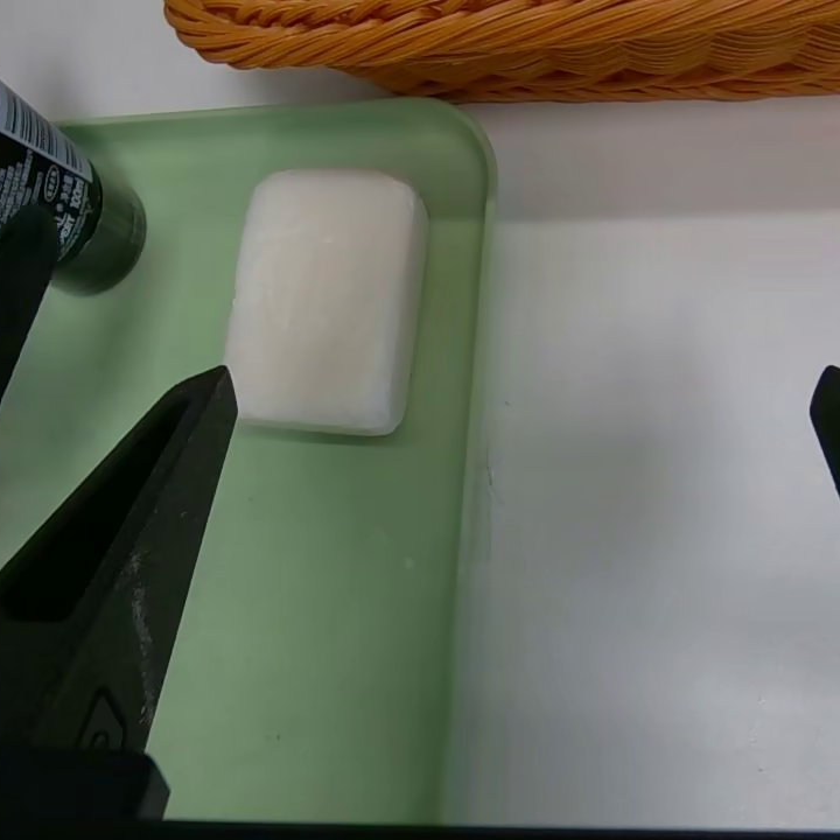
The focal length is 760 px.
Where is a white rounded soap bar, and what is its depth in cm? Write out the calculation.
Location: (326, 298)
Edge pixels: (309, 431), (342, 169)
Span in pixels = sqrt((342 - 309)**2 + (431 - 169)**2) = 264 px
Real span ~ 8.6 cm
Distance = focal length * real span / span in pixels = 760 * 8.6 / 264 = 24.8 cm
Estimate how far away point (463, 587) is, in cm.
24.3
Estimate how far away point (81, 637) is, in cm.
7.5
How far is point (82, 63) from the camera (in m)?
0.34
